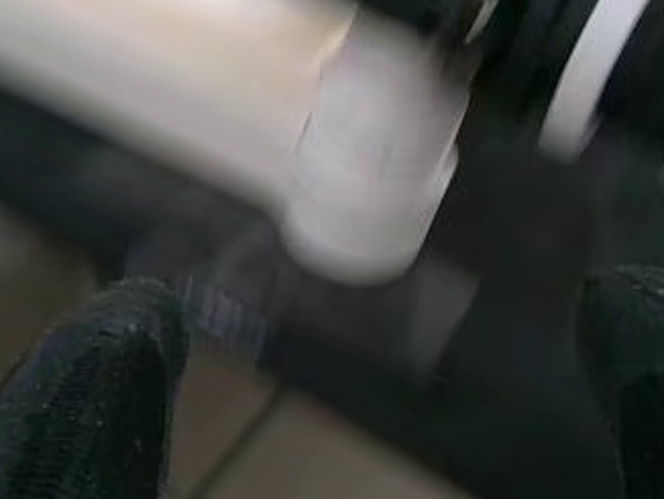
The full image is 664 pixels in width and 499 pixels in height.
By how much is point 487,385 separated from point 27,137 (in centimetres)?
20.4

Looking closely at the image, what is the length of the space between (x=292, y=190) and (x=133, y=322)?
218 millimetres

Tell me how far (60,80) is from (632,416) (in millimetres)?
296

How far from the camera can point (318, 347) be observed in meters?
0.269

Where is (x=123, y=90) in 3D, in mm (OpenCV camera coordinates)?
(-82, -63, 323)

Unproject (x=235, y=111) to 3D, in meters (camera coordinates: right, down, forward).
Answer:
(-0.036, -0.052, 0.310)

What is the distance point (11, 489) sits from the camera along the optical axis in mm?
63

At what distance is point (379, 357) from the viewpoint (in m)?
0.265

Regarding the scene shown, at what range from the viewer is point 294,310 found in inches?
10.84

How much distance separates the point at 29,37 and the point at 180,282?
0.425ft

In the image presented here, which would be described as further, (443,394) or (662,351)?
(443,394)

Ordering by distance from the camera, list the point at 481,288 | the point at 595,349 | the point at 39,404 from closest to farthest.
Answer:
the point at 39,404
the point at 595,349
the point at 481,288

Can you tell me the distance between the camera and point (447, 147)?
10.73 inches

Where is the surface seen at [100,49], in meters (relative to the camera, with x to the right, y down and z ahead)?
(-0.091, -0.079, 0.324)

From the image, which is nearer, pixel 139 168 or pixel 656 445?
pixel 656 445

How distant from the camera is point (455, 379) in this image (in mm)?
260

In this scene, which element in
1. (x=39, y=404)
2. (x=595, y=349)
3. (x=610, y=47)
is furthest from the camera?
(x=610, y=47)

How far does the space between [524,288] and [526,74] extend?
10.0 centimetres

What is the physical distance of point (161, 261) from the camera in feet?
0.946

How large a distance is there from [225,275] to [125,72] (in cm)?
9.8

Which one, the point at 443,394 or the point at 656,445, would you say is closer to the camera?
the point at 656,445

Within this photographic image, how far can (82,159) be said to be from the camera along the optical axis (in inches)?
12.64

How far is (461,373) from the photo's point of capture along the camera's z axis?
261 millimetres
